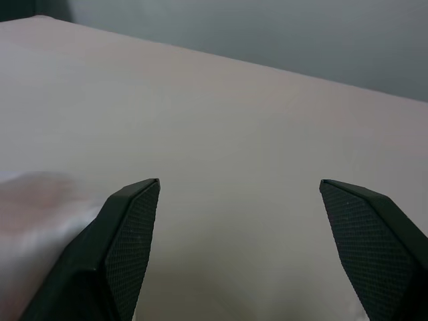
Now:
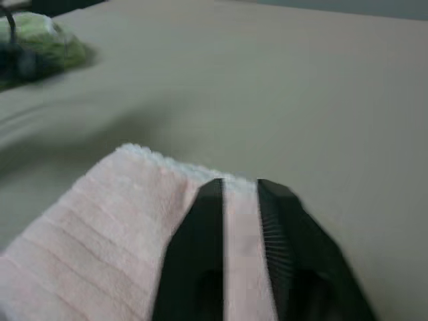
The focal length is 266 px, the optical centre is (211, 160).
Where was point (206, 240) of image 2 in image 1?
on the gripper
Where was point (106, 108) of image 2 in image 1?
out of view
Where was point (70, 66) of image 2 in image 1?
out of view
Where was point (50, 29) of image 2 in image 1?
out of view
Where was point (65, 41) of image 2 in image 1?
out of view
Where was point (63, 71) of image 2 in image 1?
out of view
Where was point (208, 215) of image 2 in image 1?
on the gripper
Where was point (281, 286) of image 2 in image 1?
on the gripper
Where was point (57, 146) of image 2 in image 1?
out of view
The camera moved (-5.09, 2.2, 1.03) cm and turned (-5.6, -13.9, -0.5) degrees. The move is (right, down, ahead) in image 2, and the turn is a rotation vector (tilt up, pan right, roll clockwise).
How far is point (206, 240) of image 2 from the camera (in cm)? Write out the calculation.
In image 1: it moves with the camera, so can't triangulate
Estimated depth ≈ 6.5 cm
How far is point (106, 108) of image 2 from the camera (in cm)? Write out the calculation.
In image 1: out of view, so can't triangulate
Estimated depth ≈ 31.0 cm
